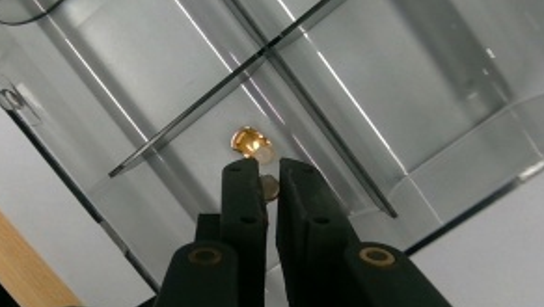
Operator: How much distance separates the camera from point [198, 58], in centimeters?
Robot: 13 cm
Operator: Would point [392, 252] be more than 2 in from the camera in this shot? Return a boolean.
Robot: true
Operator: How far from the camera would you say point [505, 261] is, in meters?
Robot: 0.15 m
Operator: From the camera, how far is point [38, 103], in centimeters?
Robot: 13 cm
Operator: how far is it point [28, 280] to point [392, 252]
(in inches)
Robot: 6 in
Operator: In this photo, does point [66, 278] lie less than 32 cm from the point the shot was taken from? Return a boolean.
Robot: true
